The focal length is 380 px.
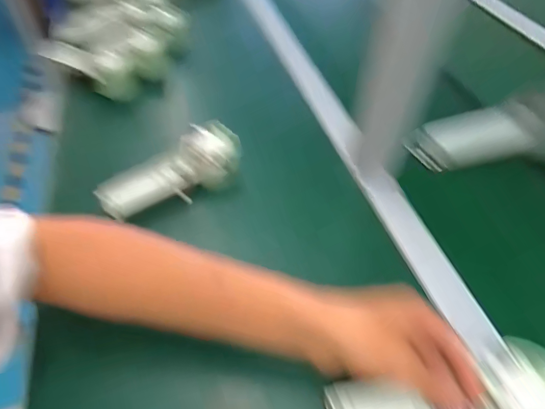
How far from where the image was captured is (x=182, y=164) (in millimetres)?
465

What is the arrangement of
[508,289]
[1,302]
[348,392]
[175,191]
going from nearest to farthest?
1. [1,302]
2. [348,392]
3. [175,191]
4. [508,289]

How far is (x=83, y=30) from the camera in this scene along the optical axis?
2.329 feet

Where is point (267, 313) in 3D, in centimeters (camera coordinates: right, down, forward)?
(-0.5, 8.5, 29.4)

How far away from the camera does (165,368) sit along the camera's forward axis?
46.6 centimetres

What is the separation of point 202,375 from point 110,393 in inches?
4.55

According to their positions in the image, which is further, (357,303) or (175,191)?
(175,191)

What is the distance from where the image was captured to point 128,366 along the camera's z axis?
455 mm

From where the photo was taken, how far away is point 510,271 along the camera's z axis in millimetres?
483

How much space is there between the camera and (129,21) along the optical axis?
72.0cm

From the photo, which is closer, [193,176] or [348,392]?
[348,392]

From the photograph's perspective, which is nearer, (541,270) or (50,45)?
(541,270)

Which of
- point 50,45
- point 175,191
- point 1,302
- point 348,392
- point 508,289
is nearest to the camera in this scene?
point 1,302

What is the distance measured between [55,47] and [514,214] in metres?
0.74

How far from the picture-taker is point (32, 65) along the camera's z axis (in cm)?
210.1

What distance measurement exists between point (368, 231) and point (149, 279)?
71.9 cm

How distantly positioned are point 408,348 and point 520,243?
26.3 centimetres

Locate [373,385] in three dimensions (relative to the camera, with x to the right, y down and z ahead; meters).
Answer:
(0.077, 0.141, 0.302)

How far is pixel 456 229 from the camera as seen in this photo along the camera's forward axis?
49.4cm

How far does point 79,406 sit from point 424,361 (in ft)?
1.29

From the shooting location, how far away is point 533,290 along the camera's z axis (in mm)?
480

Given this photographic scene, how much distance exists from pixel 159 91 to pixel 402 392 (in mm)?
585

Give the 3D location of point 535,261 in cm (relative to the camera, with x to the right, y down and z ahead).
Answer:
(30.3, 6.7, 47.7)
